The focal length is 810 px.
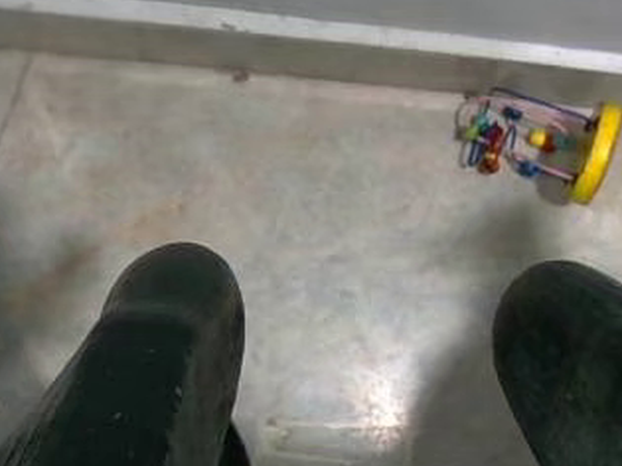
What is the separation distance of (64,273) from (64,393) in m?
0.609

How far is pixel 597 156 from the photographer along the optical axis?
60.6 cm

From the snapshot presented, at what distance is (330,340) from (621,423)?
1.924 ft

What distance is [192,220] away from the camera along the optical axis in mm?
660

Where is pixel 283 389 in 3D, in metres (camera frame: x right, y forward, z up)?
(-0.022, 0.645, -0.127)

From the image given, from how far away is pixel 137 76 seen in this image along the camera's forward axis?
674mm

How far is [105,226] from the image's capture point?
0.655 metres

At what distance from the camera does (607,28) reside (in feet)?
1.891

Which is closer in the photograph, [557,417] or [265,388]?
[557,417]

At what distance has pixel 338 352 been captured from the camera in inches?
25.68

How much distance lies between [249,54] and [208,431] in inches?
23.30

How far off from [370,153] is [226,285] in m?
0.594

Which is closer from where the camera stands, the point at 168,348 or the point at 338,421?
the point at 168,348

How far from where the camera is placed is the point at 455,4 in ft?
1.828

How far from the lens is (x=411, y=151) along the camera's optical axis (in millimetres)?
682

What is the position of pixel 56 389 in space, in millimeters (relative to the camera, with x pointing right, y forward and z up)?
(-22, 68, -13)

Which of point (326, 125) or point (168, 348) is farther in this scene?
point (326, 125)

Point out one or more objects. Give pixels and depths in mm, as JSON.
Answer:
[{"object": "floor", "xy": [267, 204], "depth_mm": 666}]
